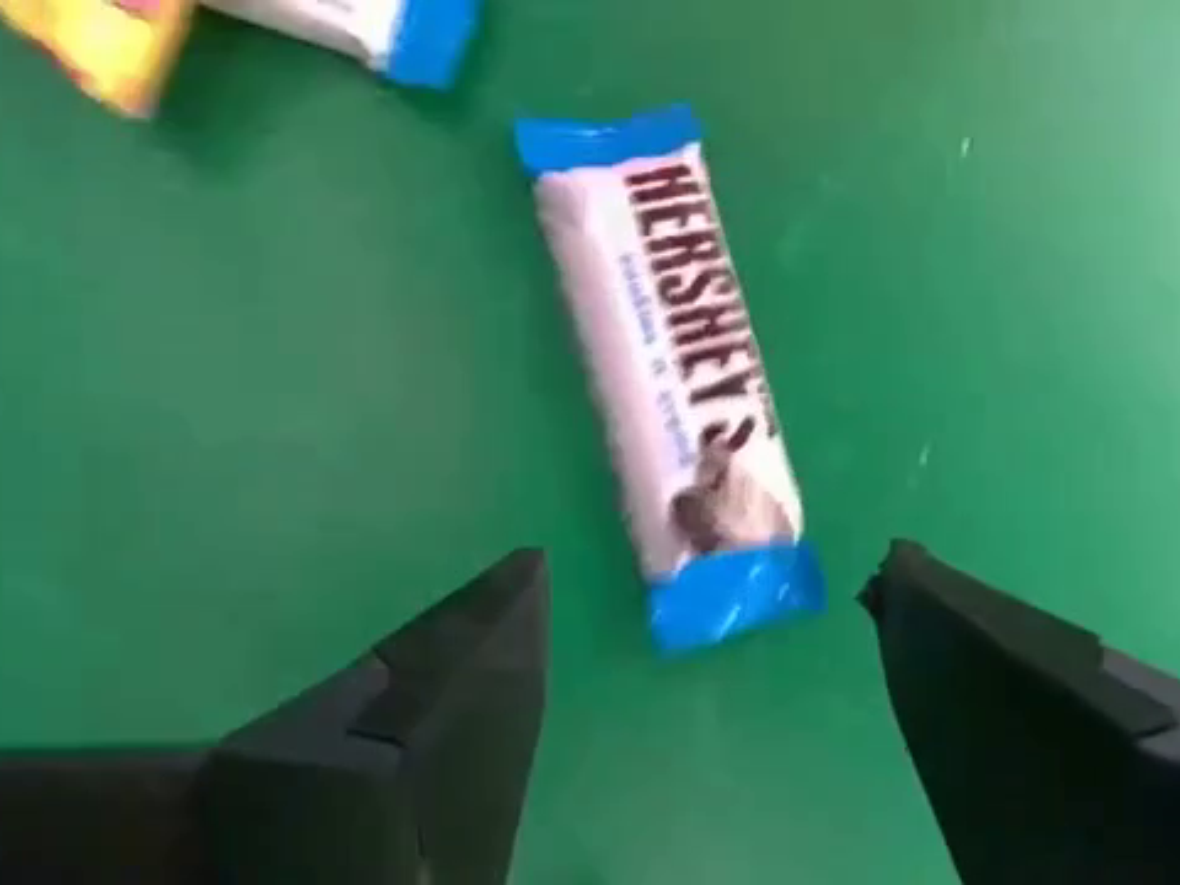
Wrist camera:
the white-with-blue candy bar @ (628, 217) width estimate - 28 millimeters.
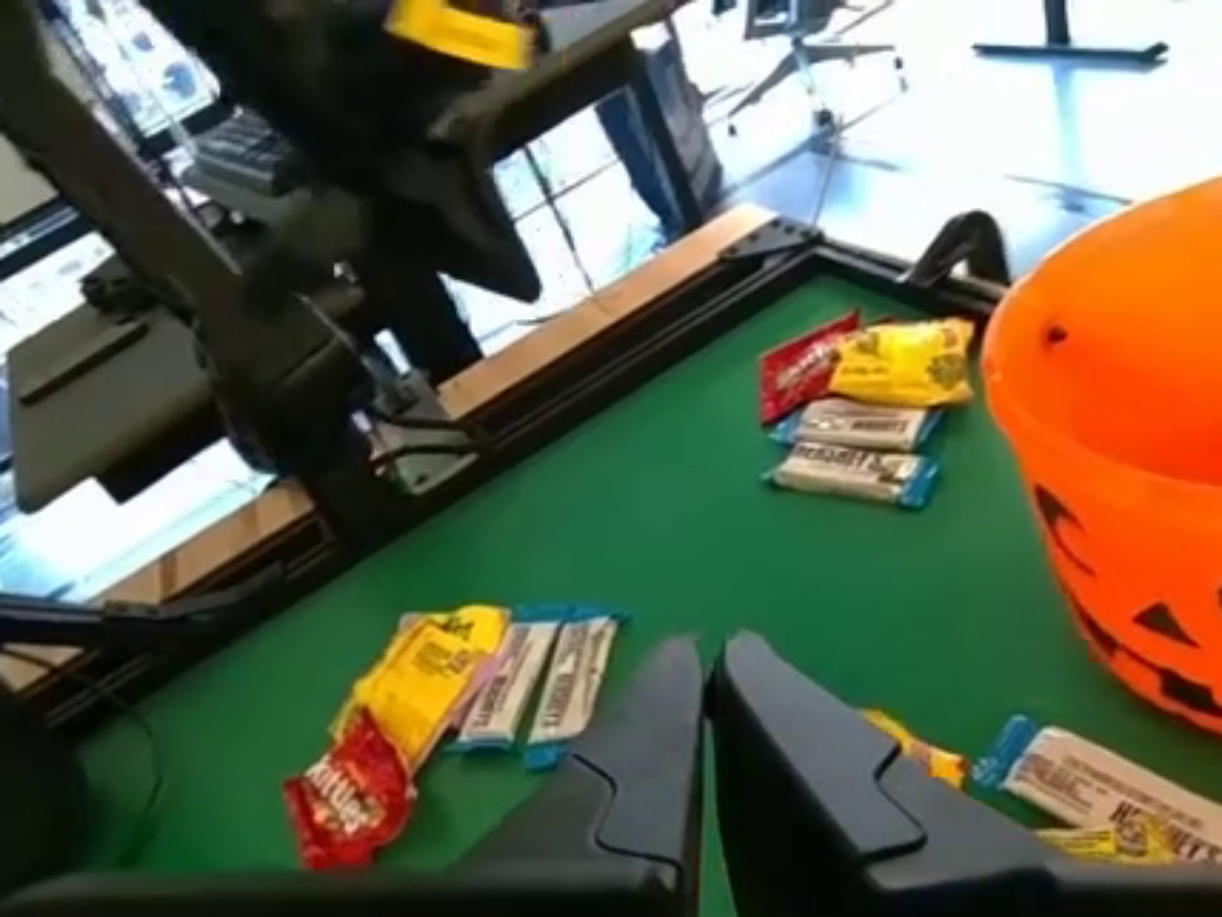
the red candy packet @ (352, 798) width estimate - 62 millimeters.
